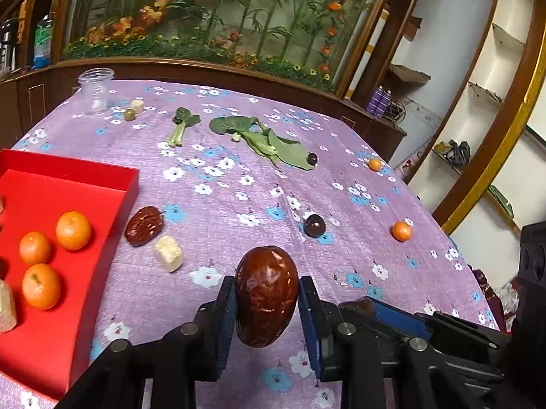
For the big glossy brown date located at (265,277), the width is 2.9 centimetres.
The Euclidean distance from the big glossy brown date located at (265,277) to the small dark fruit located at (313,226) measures 18.8 centimetres.
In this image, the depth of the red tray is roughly 21.8 centimetres.
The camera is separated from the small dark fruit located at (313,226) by 28.4 centimetres.
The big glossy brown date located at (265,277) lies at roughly 10.5 centimetres from the camera.
